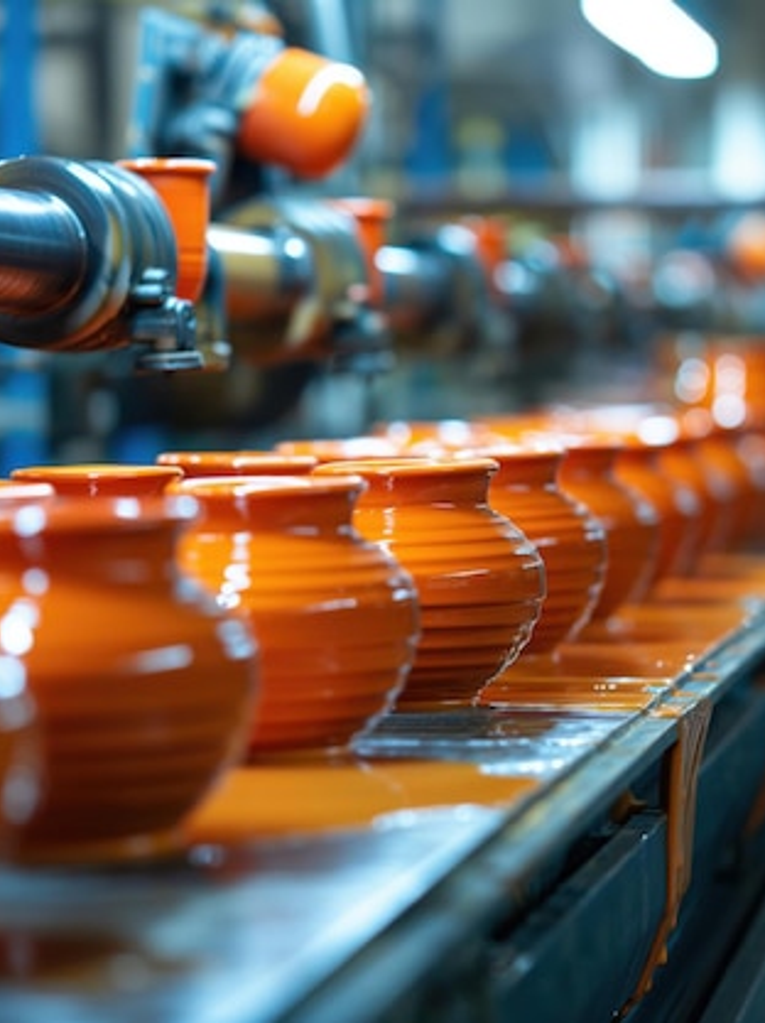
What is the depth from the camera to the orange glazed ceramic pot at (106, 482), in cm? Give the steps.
Edges: (11, 477), (181, 477)
Actual span parallel to the image plane ≈ 12.3 cm
Apparent span = 181 - 11 = 170 px
Focal length ≈ 2540 px
Depth = focal length × actual span / apparent span = 2540 × 12.3 / 170 = 183.8 cm
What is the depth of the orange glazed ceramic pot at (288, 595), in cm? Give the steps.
Edges: (295, 477), (295, 754)
Actual span parallel to the image plane ≈ 19.2 cm
Apparent span = 754 - 477 = 277 px
Depth = focal length × actual span / apparent span = 2540 × 19.2 / 277 = 176.1 cm
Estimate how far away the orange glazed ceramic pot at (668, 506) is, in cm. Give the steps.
Edges: (634, 432), (682, 572)
Actual span parallel to the image plane ≈ 19.6 cm
Apparent span = √((682 - 634)² + (572 - 432)²) = 148 px
Depth = focal length × actual span / apparent span = 2540 × 19.6 / 148 = 336.4 cm
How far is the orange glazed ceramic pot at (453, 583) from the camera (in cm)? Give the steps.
Edges: (380, 459), (471, 703)
Actual span parallel to the image plane ≈ 21.1 cm
Apparent span = √((471 - 380)² + (703 - 459)²) = 260 px
Depth = focal length × actual span / apparent span = 2540 × 21.1 / 260 = 206.1 cm
